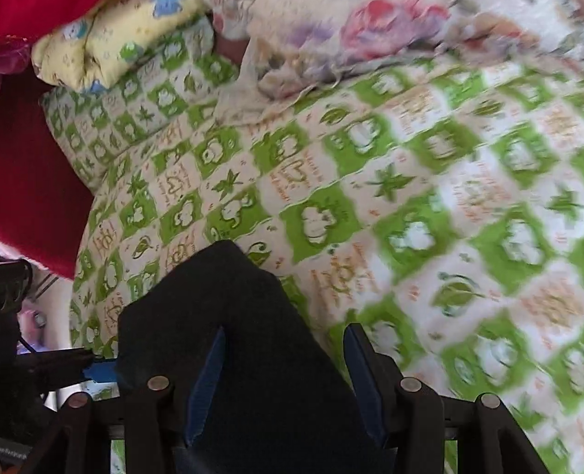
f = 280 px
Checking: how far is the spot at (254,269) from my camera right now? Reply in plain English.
5.5 inches, roughly.
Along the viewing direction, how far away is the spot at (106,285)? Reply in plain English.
8.6 inches, roughly.
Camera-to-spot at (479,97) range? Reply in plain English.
6.0 inches from the camera.
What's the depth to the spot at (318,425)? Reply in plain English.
Around 3.8 inches.
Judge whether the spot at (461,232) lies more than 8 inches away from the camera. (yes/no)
no
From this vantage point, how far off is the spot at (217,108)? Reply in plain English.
I'd estimate 10.1 inches.
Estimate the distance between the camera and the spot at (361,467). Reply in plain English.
The depth is 3.4 inches.
